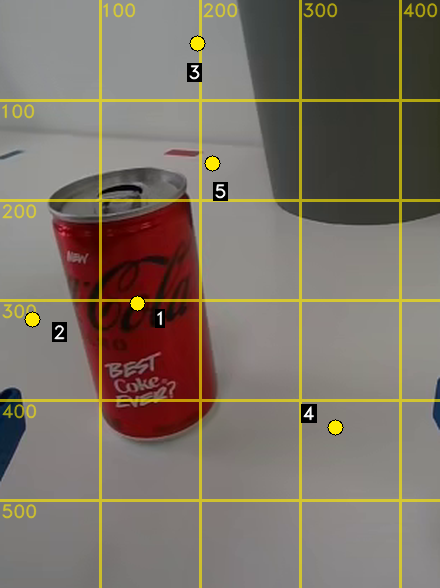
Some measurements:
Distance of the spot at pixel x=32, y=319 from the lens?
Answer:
33.6 cm
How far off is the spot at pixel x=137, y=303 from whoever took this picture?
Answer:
20.1 cm
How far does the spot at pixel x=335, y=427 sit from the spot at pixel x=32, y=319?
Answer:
19.4 cm
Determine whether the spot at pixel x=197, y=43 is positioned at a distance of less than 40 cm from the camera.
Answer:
no
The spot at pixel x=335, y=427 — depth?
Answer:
23.2 cm
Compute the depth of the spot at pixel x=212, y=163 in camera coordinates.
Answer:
58.5 cm
